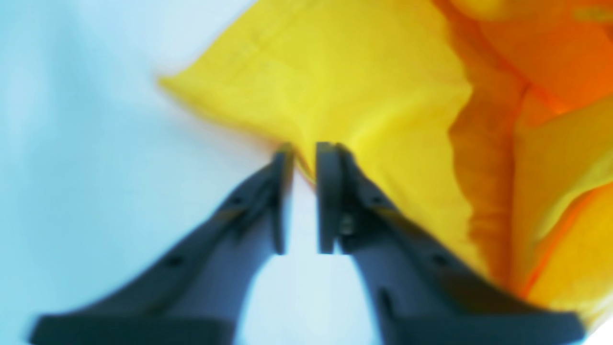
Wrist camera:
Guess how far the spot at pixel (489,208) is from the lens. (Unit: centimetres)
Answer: 17.6 cm
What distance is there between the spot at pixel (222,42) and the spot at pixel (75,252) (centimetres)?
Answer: 12.3 cm
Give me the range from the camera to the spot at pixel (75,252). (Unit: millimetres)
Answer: 108 mm
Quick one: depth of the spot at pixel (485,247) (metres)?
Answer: 0.175 m
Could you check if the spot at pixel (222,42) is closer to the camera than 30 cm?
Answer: yep
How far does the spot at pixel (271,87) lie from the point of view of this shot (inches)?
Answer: 5.7 in
